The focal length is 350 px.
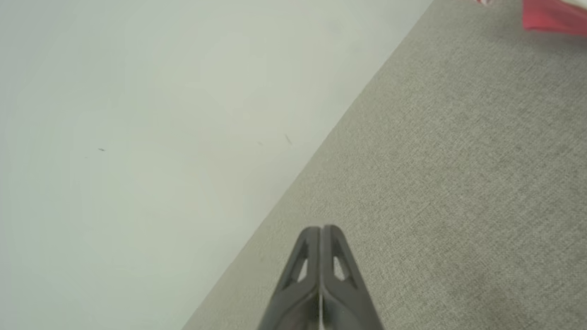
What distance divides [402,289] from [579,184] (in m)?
0.107

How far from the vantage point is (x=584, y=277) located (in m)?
0.120

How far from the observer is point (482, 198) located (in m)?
0.188

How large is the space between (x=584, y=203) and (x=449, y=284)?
7.3 cm

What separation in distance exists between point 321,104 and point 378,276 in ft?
1.317

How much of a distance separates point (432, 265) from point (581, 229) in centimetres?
7.8

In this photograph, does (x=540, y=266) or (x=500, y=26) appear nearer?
(x=540, y=266)

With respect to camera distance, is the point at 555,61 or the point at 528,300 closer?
the point at 528,300

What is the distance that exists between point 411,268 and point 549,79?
13.8cm

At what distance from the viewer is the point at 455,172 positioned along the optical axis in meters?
0.220

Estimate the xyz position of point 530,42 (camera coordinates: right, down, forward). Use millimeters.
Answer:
(160, -84, 234)

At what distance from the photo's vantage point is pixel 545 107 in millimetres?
188

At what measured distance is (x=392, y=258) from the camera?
8.71 inches

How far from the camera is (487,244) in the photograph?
166 millimetres

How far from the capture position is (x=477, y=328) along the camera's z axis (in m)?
0.144

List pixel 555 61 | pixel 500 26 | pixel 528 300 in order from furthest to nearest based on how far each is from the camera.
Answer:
pixel 500 26, pixel 555 61, pixel 528 300

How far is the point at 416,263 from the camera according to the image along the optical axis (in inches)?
7.91

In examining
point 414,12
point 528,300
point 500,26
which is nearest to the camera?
point 528,300

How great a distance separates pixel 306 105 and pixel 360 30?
0.137 m

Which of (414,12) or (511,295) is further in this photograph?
(414,12)

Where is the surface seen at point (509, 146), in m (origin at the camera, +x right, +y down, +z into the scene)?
(0.125, -0.012, 0.193)

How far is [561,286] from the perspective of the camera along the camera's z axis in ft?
0.411

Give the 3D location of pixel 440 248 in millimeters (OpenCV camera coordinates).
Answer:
(87, 48, 193)
